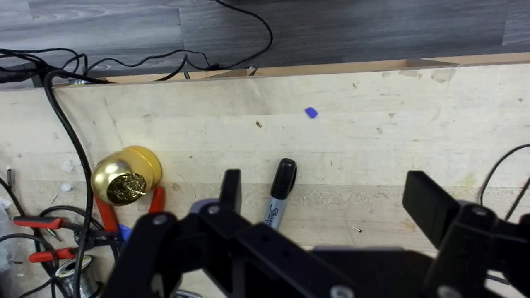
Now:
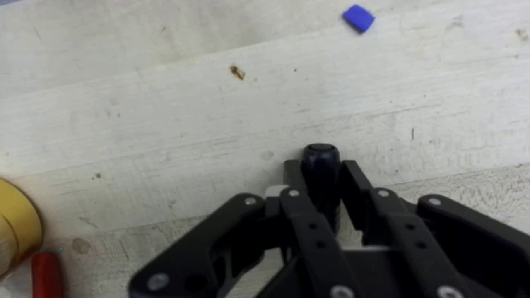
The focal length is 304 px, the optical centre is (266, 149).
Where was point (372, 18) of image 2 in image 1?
[317, 113]
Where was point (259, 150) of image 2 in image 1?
[263, 158]
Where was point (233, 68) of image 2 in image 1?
[257, 122]
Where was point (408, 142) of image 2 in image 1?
[329, 166]
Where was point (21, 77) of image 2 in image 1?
[169, 111]
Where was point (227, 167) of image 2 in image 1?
[248, 163]
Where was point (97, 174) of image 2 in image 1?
[191, 156]
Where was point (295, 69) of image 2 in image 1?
[283, 127]
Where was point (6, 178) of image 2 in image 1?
[151, 151]
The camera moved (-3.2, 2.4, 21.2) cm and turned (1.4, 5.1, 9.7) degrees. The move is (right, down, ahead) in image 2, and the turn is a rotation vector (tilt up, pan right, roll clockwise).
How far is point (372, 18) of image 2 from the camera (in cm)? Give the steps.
Same point in image 1: (317, 113)
Lens distortion: small
Corrected for the turn = (317, 113) rotated by (-1.4, -5.1, -9.7) degrees = (283, 115)
Shift in y = 115 − 18 = 97 px
Pixels from centre = 115 − 149 = -34 px
Depth = (focal length × move down − pixels from centre × move ahead) / shift = (304 × 2.4 − (-34) × 21.2) / 97 = (729.6 − (-720.8)) / 97 = 1450.4 / 97 = 15.0 cm
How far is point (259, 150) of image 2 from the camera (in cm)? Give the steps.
Same point in image 1: (263, 158)
Lens distortion: small
Corrected for the turn = (263, 158) rotated by (-1.4, -5.1, -9.7) degrees = (238, 168)
Shift in x = 238 − 259 = -21 px
Pixels from centre = 238 − 266 = -28 px
Depth = (focal length × move right − pixels from centre × move ahead) / shift = (304 × (-3.2) − (-28) × 21.2) / (-21) = (-972.8 − (-593.6)) / (-21) = -379.2 / (-21) = 18.1 cm
